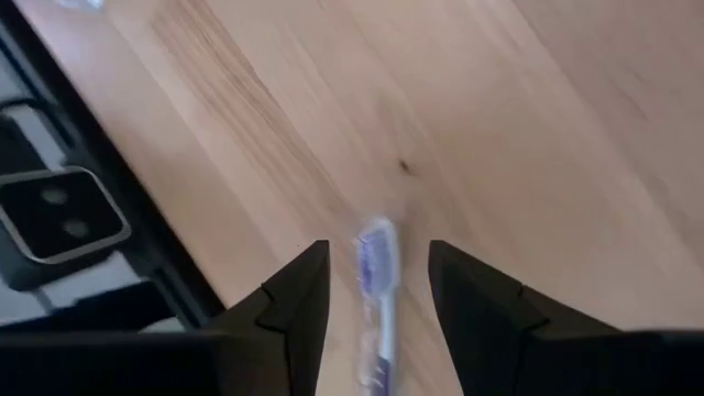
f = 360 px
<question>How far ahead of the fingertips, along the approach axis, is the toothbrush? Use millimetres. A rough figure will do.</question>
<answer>36 mm</answer>
